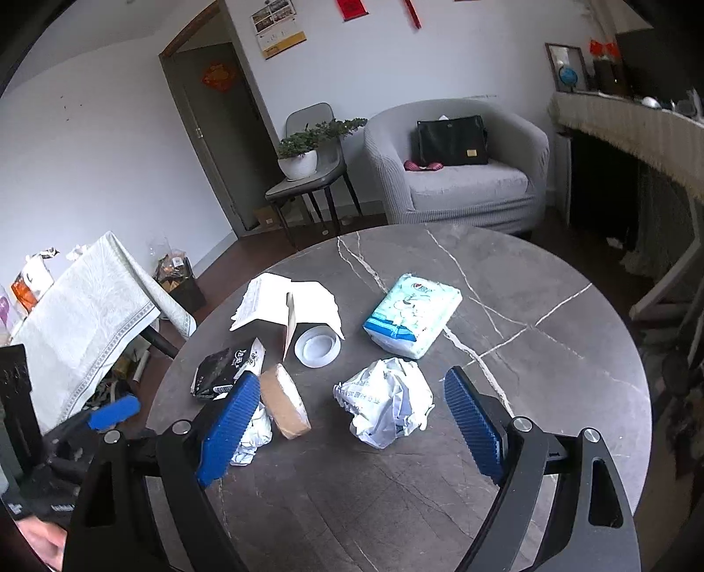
Which is the far one, the point at (405, 310) or the point at (436, 270)?
Options: the point at (436, 270) | the point at (405, 310)
the point at (436, 270)
Estimate the distance between the camera and the point at (296, 218).
Options: 211.2 cm | 118.6 cm | 376.3 cm
211.2 cm
Compare the depth of the point at (387, 79) and the point at (250, 319); which is closer to the camera?
Options: the point at (250, 319) | the point at (387, 79)
the point at (250, 319)
